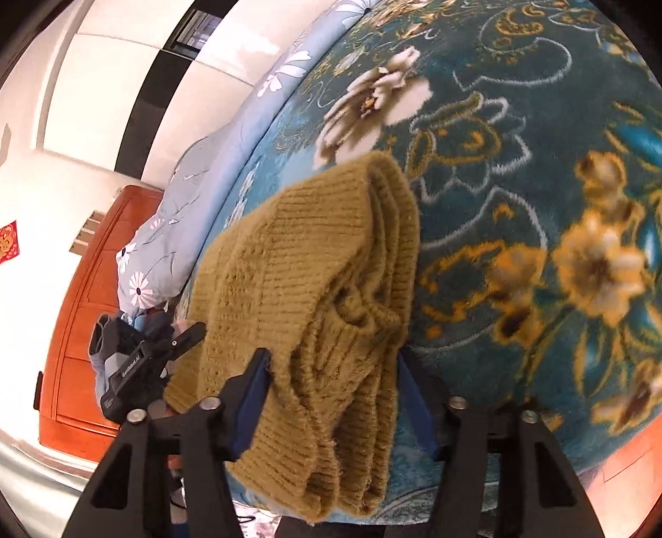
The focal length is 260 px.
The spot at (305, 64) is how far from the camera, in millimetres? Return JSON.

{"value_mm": 456}

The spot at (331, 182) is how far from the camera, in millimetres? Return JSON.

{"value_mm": 134}

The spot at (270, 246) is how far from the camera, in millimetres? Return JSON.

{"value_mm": 143}

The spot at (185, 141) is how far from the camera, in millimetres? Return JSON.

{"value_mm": 1560}

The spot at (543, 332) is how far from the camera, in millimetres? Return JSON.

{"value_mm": 70}

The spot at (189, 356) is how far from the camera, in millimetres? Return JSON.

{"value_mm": 230}

